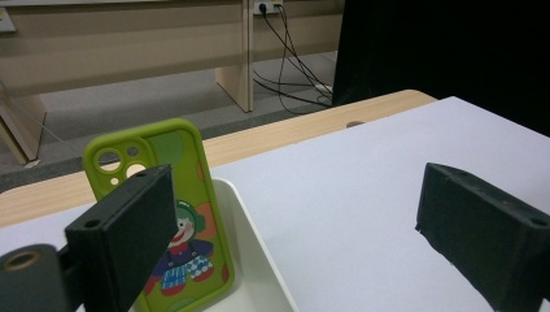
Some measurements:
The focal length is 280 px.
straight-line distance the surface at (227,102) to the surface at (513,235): 79.6 inches.
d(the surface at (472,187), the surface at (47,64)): 65.4 inches.
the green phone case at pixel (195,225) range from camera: 8.6 inches.
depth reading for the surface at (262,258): 7.2 inches.
